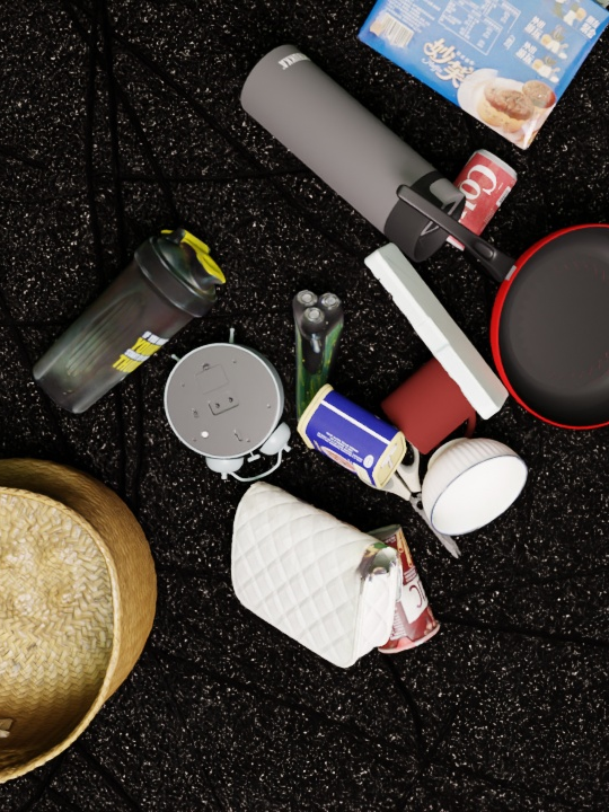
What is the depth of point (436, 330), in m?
1.036
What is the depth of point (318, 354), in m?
1.072
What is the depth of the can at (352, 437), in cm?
107.2
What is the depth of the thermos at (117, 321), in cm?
108.6
